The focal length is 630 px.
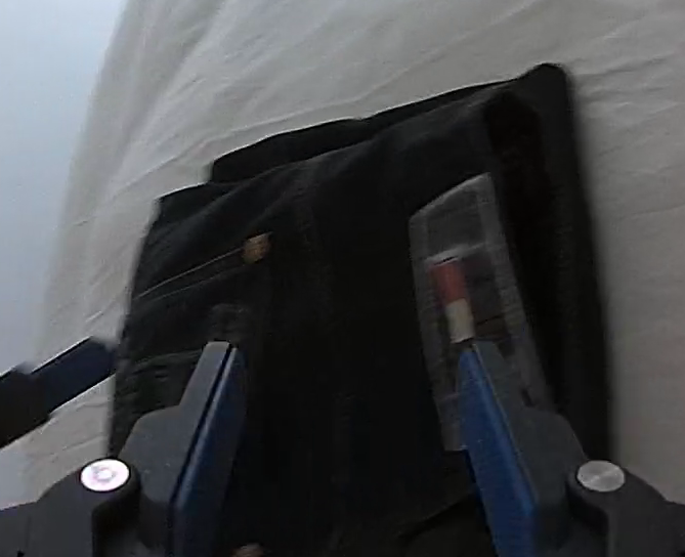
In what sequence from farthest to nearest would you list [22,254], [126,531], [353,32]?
[22,254] > [353,32] > [126,531]

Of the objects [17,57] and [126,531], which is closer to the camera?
[126,531]

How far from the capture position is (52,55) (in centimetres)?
133.6

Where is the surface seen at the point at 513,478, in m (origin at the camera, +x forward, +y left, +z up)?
(0.086, -0.024, -0.029)

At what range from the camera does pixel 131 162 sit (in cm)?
49.1

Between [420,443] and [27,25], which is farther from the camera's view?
[27,25]

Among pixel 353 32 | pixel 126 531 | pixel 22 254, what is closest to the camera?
pixel 126 531

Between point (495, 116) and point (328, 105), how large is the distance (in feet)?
0.452

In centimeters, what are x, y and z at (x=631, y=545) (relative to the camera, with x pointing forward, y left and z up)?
(6.9, -3.6, -3.5)

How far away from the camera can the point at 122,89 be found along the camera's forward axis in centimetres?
58.3

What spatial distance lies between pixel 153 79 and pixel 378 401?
431 mm

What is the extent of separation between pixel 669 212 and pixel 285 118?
225 mm

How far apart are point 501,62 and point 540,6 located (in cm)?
3.0

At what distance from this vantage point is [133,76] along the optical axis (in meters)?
0.574

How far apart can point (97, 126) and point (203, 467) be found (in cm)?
59.4

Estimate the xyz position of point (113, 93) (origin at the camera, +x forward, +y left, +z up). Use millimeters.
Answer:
(604, 241, 188)

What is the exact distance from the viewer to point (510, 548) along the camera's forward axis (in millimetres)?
82

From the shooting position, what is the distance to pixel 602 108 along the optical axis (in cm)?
19.9

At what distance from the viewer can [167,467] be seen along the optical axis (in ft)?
0.286

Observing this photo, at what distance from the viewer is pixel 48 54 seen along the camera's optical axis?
132.7 centimetres

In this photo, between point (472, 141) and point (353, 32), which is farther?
point (353, 32)

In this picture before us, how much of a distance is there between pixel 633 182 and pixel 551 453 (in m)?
0.125

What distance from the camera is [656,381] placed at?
161 mm
